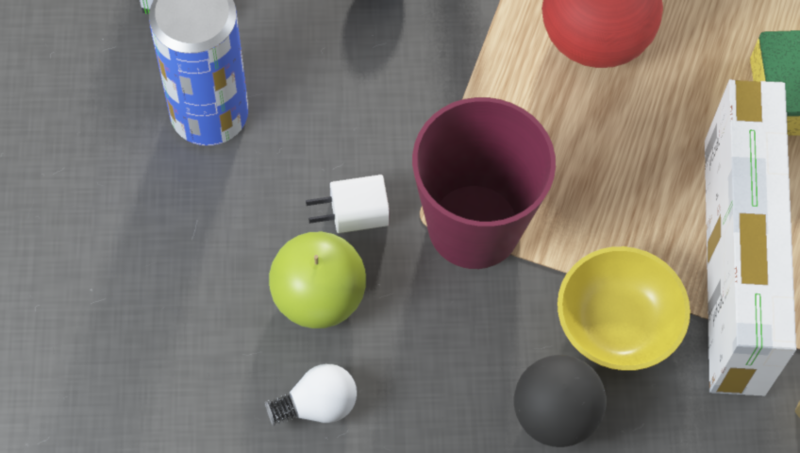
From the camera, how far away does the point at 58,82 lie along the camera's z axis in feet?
3.89

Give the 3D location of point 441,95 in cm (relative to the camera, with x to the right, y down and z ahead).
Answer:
(2.9, -8.9, 118.8)

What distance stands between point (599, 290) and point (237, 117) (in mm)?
264

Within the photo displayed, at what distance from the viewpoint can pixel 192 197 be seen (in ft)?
3.78

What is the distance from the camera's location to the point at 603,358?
1.10 m

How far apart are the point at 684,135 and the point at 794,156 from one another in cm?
7.5

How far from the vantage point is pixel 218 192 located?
1.16 meters

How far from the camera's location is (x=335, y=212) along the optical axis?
3.698 feet

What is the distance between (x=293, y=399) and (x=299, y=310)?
5.5cm

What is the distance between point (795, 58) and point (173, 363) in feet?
1.51

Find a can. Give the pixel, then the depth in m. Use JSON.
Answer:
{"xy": [201, 68], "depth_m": 1.068}

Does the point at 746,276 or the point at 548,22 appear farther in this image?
the point at 548,22

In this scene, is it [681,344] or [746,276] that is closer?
[746,276]

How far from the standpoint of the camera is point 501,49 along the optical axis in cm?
120.2

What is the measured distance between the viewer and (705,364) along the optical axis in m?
1.11

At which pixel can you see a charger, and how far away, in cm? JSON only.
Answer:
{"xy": [356, 204], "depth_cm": 112.5}

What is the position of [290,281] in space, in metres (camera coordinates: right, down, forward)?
(-0.068, 0.034, 1.075)

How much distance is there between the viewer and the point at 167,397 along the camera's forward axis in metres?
1.10
